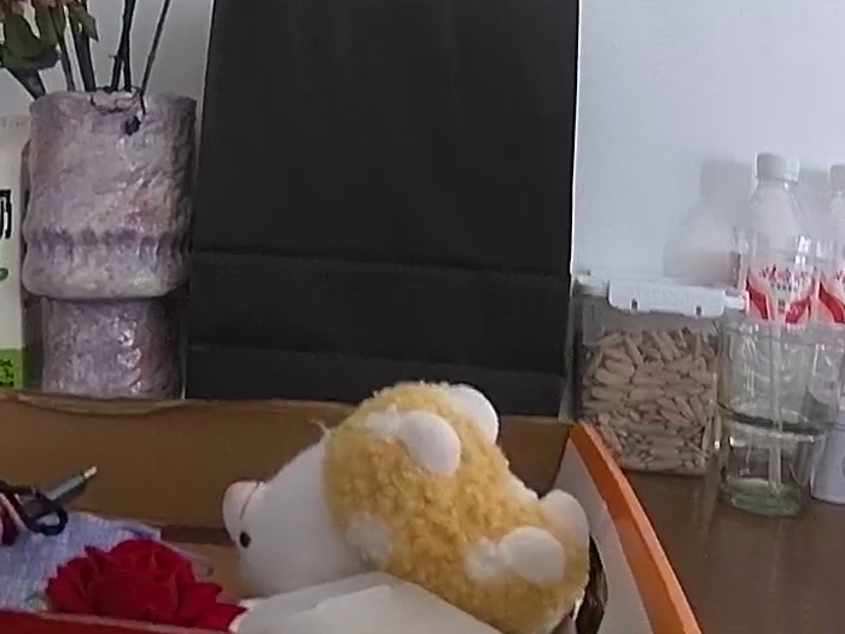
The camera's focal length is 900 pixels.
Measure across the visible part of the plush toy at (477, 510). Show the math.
Actual span ≈ 11.3 cm
Edge pixels: (277, 474), (588, 531)
Span in pixels = √((588 - 277)² + (531 - 474)²) = 316 px
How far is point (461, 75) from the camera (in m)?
0.541
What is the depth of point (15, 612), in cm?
19.4
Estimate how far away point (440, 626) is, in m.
0.264
